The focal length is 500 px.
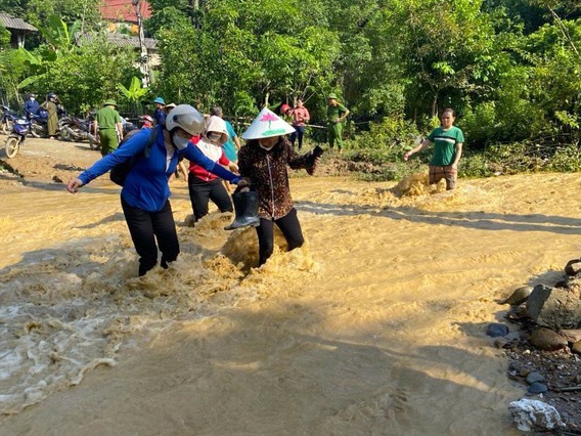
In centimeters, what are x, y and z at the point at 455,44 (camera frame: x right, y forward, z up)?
(451, 1369, 473)

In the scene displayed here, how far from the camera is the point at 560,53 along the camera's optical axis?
36.3 feet

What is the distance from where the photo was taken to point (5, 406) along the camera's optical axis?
11.3 feet

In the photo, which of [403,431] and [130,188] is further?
[130,188]

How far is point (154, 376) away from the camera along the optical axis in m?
3.70

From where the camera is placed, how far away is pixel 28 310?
4.98m

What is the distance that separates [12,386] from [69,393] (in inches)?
19.0

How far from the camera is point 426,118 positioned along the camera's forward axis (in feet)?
50.1

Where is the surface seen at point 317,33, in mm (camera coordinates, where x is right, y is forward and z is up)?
(860, 15913, 5855)

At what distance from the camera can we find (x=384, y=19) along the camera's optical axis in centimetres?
1593

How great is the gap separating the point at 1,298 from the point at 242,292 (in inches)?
101

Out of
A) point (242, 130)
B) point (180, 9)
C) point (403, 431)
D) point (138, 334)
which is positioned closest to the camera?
point (403, 431)

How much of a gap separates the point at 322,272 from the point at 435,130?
11.9ft

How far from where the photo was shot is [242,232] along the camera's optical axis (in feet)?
19.2

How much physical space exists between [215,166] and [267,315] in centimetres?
152

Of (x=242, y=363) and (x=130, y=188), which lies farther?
(x=130, y=188)

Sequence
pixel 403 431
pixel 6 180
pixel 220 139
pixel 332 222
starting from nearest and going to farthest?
pixel 403 431
pixel 220 139
pixel 332 222
pixel 6 180

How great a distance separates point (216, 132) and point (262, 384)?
350 cm

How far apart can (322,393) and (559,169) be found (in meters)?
9.32

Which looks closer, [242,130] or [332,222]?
[332,222]

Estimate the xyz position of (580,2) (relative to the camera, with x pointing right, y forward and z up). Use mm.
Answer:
(7772, 13430, 5769)

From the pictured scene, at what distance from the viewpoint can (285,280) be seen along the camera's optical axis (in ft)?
17.0

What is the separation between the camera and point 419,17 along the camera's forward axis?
13.7m
